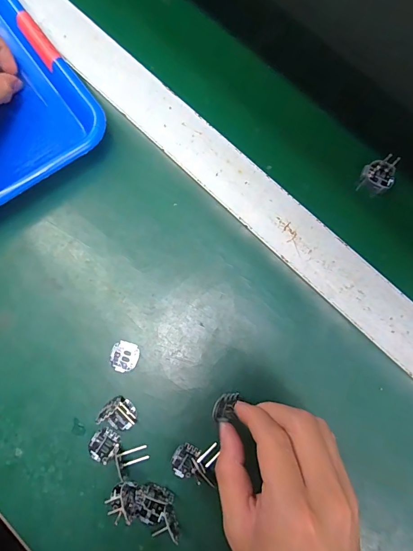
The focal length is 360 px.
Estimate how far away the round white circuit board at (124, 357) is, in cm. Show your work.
Endpoints: (123, 340), (123, 373)
Actual size ≈ 2.7 cm
Size in the image = 373 − 340 = 33 px
Distance = focal length × actual size ÷ size in the image = 360 × 2.7 ÷ 33 = 29.5 cm
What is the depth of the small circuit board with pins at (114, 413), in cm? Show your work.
Endpoints: (100, 409), (136, 422)
Actual size ≈ 3.0 cm
Size in the image = √((136 − 100)² + (422 − 409)²) = 38 px
Distance = focal length × actual size ÷ size in the image = 360 × 3.0 ÷ 38 = 28.4 cm
